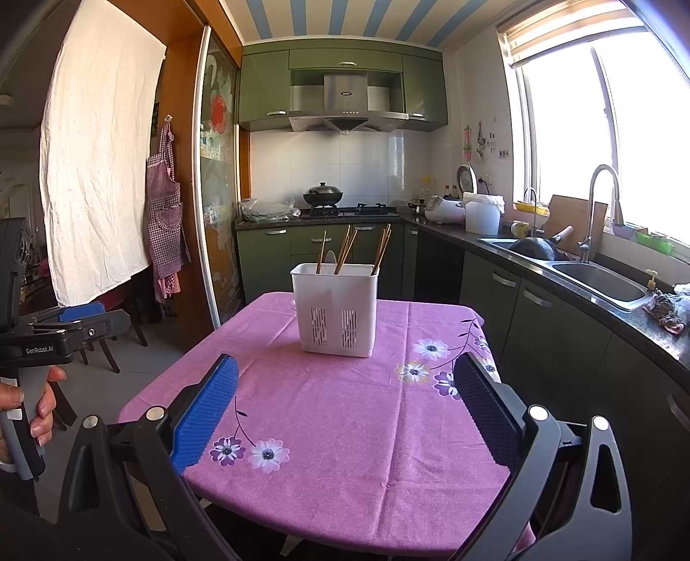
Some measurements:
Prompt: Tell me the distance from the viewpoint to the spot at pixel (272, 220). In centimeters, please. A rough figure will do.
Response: 192 cm

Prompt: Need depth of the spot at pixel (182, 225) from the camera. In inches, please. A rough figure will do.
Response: 50 in

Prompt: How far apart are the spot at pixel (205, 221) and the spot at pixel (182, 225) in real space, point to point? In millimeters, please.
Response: 145 mm

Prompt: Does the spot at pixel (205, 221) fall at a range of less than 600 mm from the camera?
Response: no

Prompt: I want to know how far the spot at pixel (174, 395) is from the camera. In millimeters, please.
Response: 347 mm

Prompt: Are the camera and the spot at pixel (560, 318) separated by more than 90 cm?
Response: no

